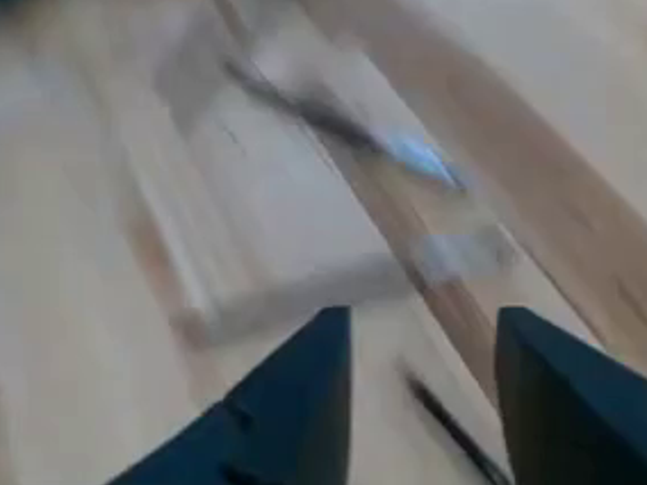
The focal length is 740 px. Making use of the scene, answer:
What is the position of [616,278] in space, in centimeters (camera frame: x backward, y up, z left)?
(-26.9, -1.3, -10.9)

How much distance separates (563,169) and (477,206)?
0.039 metres

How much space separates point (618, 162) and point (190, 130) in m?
0.213

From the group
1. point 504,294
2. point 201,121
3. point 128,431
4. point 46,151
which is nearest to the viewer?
point 504,294

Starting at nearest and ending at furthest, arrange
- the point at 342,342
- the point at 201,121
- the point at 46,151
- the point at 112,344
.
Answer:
the point at 342,342, the point at 112,344, the point at 201,121, the point at 46,151

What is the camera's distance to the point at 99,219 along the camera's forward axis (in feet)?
1.229

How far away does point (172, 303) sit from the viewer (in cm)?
33.2

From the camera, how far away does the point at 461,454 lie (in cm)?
25.6

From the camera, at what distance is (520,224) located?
294mm

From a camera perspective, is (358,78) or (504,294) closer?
(504,294)

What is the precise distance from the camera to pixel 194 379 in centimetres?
30.8

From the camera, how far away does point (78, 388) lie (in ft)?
1.067

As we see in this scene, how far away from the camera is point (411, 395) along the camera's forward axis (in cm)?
27.3

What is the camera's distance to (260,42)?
0.406 meters

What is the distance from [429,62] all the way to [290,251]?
0.385 ft

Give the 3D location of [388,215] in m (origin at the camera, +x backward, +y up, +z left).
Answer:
(-0.318, 0.012, -0.028)

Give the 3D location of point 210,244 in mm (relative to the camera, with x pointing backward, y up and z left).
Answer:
(-342, -1, 51)

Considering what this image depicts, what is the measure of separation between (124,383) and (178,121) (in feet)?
0.476

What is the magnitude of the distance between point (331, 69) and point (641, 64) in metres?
0.149

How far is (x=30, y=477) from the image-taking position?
310 mm

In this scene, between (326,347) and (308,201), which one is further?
(308,201)

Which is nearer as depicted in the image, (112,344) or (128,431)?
(128,431)

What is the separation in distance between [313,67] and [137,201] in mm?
112
